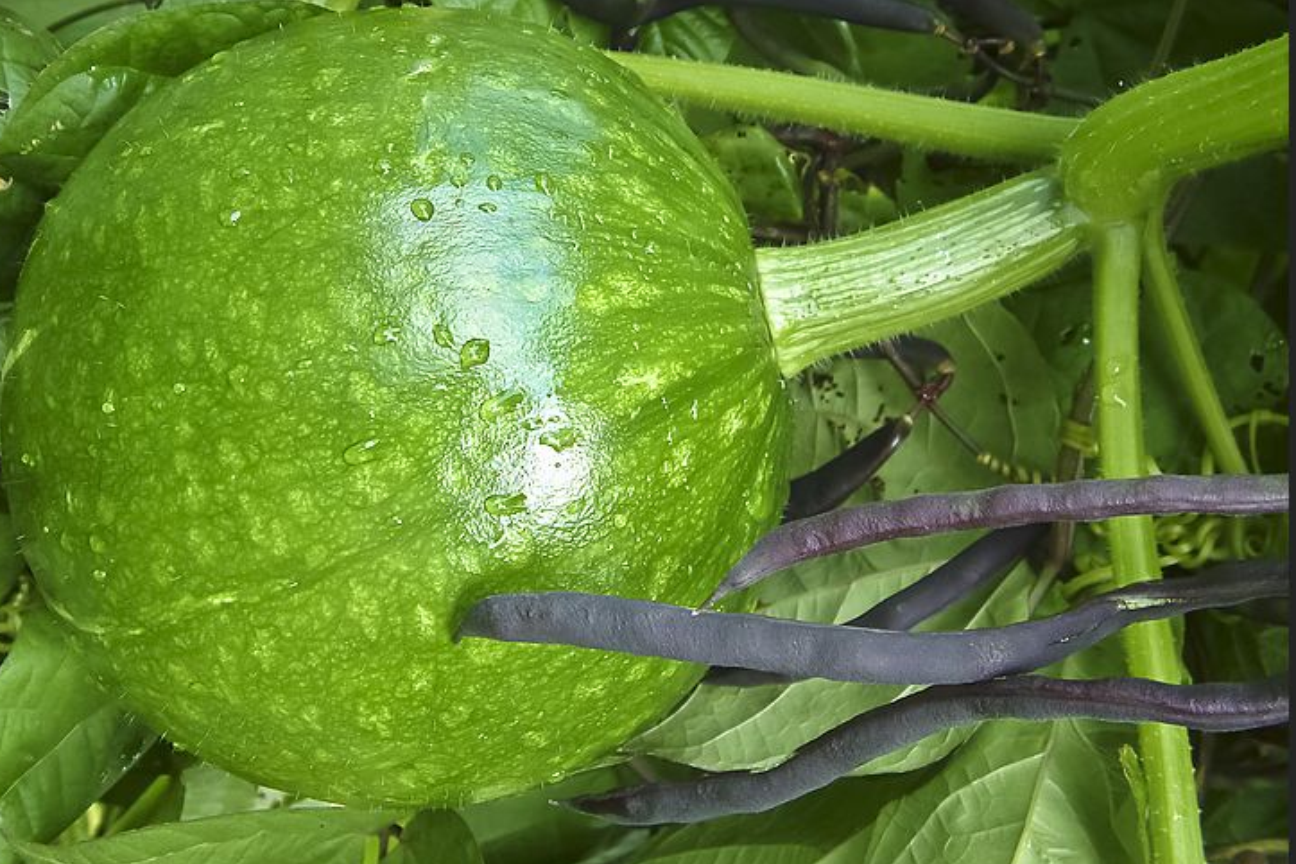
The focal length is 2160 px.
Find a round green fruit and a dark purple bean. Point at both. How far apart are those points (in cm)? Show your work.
Round green fruit: at (386, 402), depth ≈ 39.1 cm
Dark purple bean: at (846, 642), depth ≈ 39.4 cm
Offset across the image ≈ 9.4 cm
Depth offset = 39.4 − 39.1 = 0.3 cm
Distance = √(offset across the image² + depth offset²) = √(9.4² + 0.3²) = 9.4 cm
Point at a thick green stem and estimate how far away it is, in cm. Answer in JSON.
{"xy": [857, 110], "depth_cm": 48.2}
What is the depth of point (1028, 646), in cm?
41.4
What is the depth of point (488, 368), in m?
0.394
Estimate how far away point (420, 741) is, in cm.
41.4
